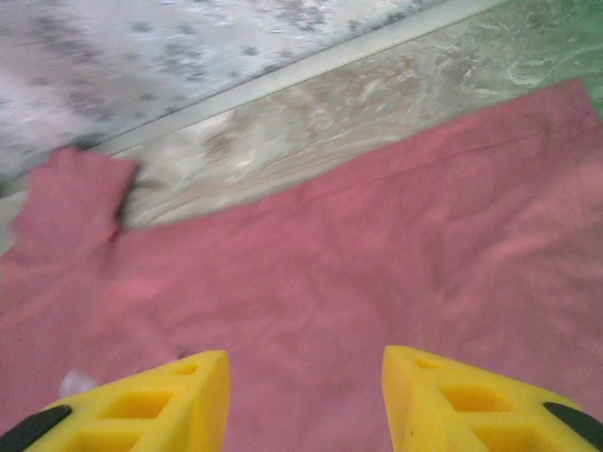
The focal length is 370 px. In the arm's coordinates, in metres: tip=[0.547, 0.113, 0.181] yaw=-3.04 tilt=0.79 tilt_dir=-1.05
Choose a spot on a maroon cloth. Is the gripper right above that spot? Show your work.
Maroon cloth: at (450, 242)
Spot straight below the gripper: (403, 340)
Error right in the image ≈ 0.036 m
Error up in the image ≈ 0.062 m
Image right, in the arm's axes = (cos(yaw), sin(yaw)) = (cos(-3.04), sin(-3.04)) = (-0.995, -0.101)
Image up, in the arm's axes = (-sin(yaw), cos(yaw)) = (0.101, -0.995)
Move = error right · image right + error up · image up = 0.036 · (-0.995, -0.101) + 0.062 · (0.101, -0.995) = (-0.030, -0.065) m
New position = tip + move = (0.547, 0.113) + (-0.030, -0.065) = (0.517, 0.048) m
Distance to move = √((-0.030)² + (-0.065)²) = 0.072 m
Lined up (within 0.02 m)? 0.072 ≥ 0.02, so no
